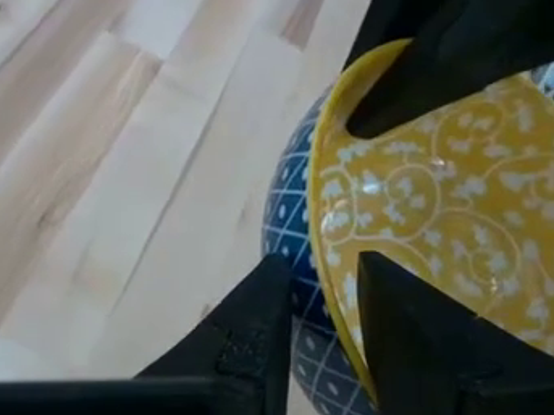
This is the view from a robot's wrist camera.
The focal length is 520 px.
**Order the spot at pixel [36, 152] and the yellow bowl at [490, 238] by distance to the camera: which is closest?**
yellow bowl at [490, 238]

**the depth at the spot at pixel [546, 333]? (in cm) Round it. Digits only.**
15

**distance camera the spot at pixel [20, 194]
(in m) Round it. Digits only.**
0.25

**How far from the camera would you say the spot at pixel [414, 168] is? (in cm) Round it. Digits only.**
16

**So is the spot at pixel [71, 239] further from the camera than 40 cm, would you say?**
nope

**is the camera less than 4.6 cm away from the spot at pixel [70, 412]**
yep

